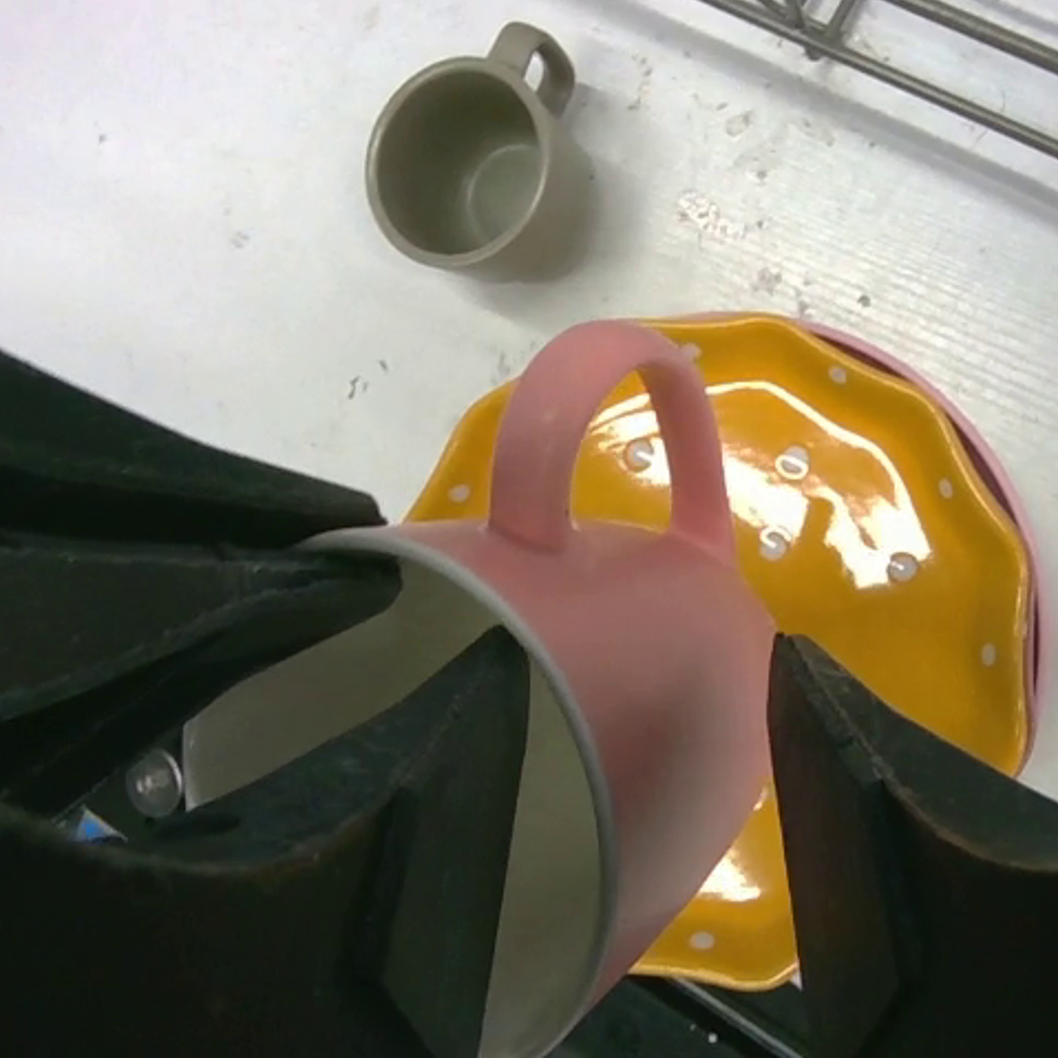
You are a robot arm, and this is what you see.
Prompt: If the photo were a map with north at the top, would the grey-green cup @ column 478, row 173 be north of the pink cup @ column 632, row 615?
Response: yes

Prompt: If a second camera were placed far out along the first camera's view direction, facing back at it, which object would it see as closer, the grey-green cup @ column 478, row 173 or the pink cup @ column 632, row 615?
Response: the grey-green cup

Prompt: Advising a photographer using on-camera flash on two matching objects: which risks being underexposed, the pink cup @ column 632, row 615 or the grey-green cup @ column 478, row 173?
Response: the grey-green cup

